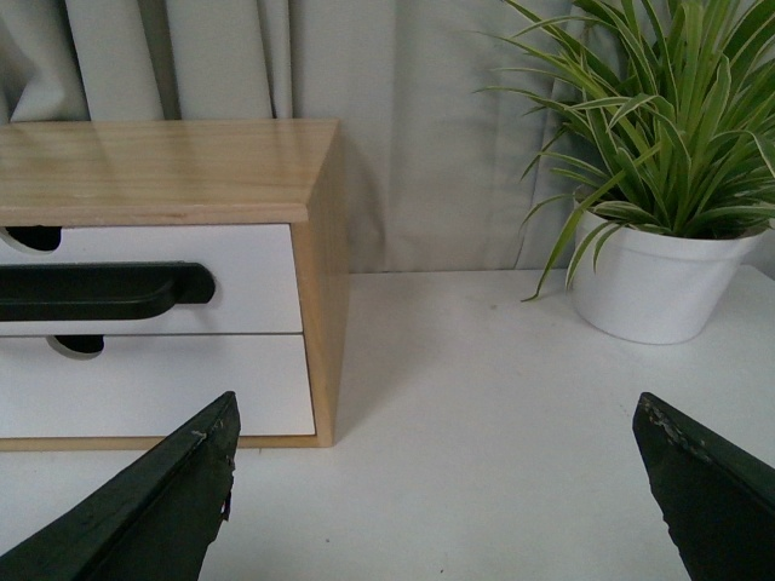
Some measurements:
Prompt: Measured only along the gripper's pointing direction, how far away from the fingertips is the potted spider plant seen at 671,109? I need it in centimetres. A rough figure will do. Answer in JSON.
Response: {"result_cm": 33}

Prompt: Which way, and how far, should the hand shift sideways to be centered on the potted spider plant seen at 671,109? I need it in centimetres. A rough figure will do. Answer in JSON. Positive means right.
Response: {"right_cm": 22}

